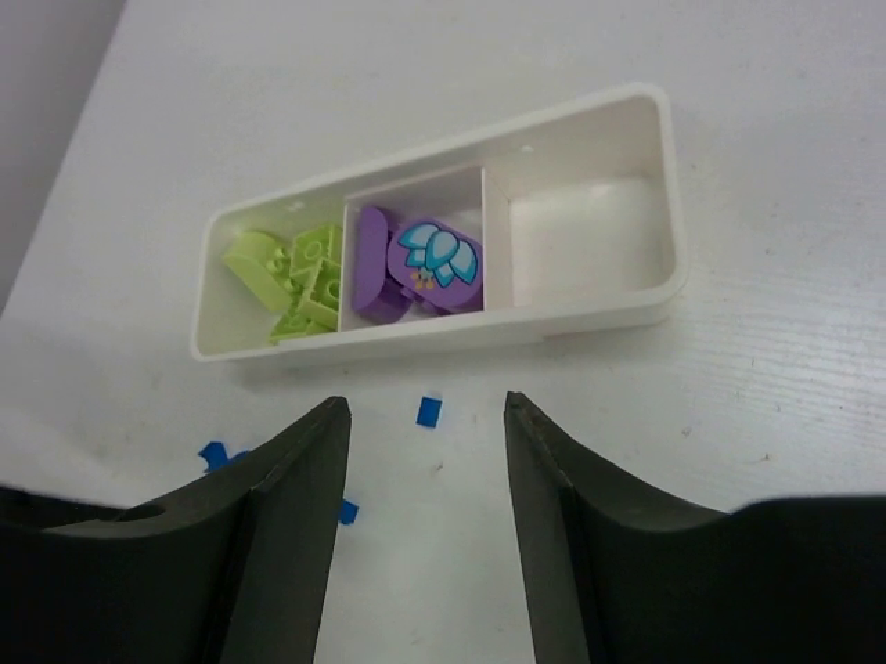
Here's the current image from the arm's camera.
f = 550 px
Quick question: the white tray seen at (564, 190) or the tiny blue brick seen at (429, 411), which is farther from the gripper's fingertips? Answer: The white tray
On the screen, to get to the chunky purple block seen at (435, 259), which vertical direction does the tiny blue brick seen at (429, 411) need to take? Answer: Up
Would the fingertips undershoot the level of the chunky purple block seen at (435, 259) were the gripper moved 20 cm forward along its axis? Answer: No
